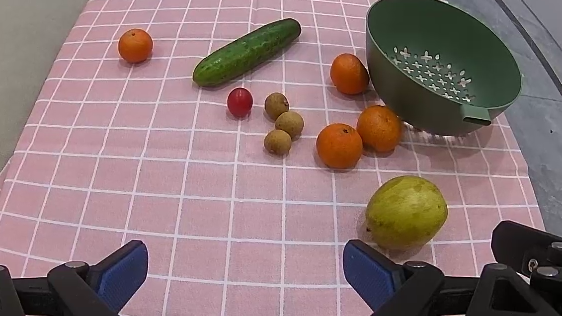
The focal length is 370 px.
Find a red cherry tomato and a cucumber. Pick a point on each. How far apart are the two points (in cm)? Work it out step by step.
Red cherry tomato: at (240, 102), depth: about 38.4 cm
Cucumber: at (247, 52), depth: about 41.7 cm
Difference in the image plane: about 6.4 cm
Depth difference = 41.7 - 38.4 = 3.3 cm
Distance = sqrt(difference in the image plane^2 + depth difference^2) = sqrt(6.4^2 + 3.3^2) = 7.2 cm
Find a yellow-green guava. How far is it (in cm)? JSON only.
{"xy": [405, 212], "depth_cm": 27.4}
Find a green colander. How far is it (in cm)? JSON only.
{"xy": [444, 64], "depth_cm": 45.1}
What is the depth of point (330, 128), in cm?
35.0
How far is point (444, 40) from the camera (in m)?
0.438
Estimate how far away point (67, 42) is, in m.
0.487
